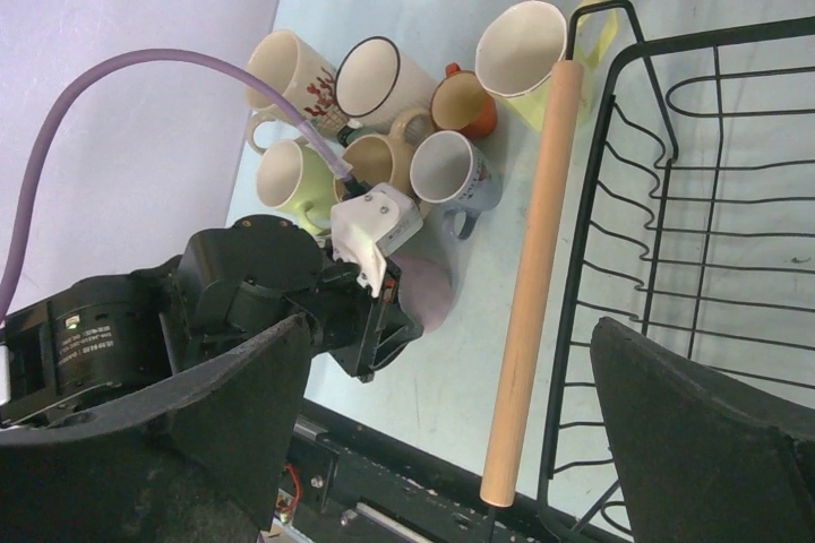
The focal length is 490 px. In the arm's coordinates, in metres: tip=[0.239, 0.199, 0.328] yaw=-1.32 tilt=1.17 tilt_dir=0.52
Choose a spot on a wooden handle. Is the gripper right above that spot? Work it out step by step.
Wooden handle: at (522, 347)
Where the gripper would land: (650, 354)
Gap right in the image ≈ -0.028 m
Gap up in the image ≈ -0.001 m
Image right, in the arm's axes = (cos(yaw), sin(yaw)) = (cos(-1.32), sin(-1.32)) = (0.248, -0.969)
Image up, in the arm's axes = (-sin(yaw), cos(yaw)) = (0.969, 0.248)
Move = gap right × image right + gap up × image up = -0.028 × (0.248, -0.969) + (-0.001) × (0.969, 0.248) = (-0.008, 0.027) m
New position = tip + move = (0.239, 0.199) + (-0.008, 0.027) = (0.231, 0.226) m
Length of the move = √((-0.008)² + 0.027²) = 0.028 m
Lined up (within 0.02 m)? 0.028 ≥ 0.02, so no
